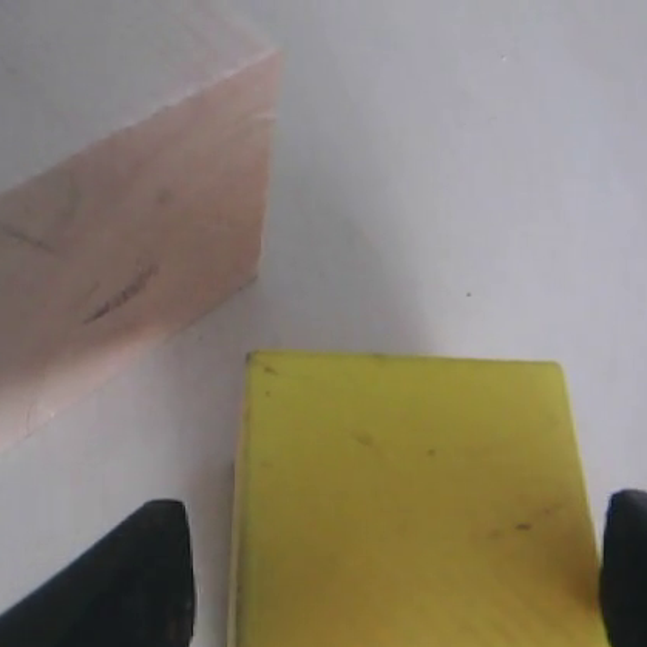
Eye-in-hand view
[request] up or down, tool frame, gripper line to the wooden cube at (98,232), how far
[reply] 4.3 cm up
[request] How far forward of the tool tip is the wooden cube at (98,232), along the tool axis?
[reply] approximately 3.8 cm
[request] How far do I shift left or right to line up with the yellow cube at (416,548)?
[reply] 0.3 cm right
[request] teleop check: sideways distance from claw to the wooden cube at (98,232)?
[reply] 5.4 cm left
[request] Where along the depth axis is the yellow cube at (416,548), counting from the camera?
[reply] approximately 11.7 cm
